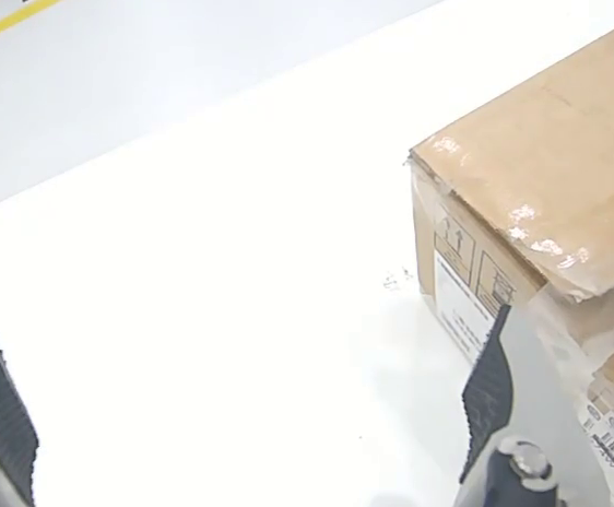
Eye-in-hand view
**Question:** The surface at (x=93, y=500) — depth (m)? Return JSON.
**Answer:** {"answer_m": 0.380}

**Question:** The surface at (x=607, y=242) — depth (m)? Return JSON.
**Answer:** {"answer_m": 0.238}

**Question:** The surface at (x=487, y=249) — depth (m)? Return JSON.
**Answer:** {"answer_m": 0.264}

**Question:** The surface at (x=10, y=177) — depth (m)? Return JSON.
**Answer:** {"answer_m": 1.523}

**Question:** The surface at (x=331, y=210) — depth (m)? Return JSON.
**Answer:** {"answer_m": 0.472}

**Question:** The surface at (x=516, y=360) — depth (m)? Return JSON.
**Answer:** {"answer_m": 0.113}

